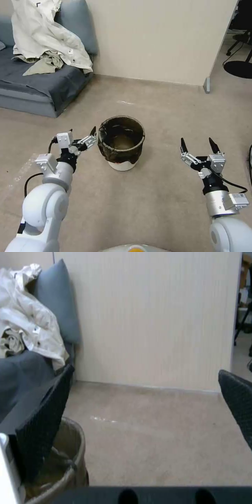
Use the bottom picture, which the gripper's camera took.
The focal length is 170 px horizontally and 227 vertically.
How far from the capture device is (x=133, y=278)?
3.838 feet

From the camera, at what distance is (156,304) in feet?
3.818

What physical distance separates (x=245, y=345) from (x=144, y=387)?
5.742 feet

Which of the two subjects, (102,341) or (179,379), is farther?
(102,341)

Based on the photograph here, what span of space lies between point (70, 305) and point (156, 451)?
995 millimetres

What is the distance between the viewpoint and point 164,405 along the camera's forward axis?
3.578 ft

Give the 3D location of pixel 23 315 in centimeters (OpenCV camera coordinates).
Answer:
(-67.7, -31.3, 115.6)

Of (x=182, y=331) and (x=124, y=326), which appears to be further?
(x=124, y=326)

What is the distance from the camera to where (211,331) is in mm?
1095

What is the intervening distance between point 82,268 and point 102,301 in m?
0.236

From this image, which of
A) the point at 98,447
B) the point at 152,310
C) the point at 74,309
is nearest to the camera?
the point at 98,447

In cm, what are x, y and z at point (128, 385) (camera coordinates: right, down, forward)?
(2.2, 4.6, 136.6)

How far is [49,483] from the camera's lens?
1.679ft

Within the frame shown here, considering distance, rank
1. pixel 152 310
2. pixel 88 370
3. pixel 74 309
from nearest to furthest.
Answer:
pixel 152 310 → pixel 74 309 → pixel 88 370

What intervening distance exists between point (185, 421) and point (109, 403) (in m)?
0.495

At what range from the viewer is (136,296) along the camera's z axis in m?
1.191

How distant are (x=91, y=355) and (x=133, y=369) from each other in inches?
14.11

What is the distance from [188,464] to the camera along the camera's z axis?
2.263 feet

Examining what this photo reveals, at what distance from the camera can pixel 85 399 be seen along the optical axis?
122.7cm

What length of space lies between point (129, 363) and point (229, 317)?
0.714 m

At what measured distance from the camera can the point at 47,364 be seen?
3.709 feet

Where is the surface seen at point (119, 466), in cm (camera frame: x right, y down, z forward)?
(-2.9, 27.5, 71.5)

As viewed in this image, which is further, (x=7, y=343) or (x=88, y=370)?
(x=88, y=370)
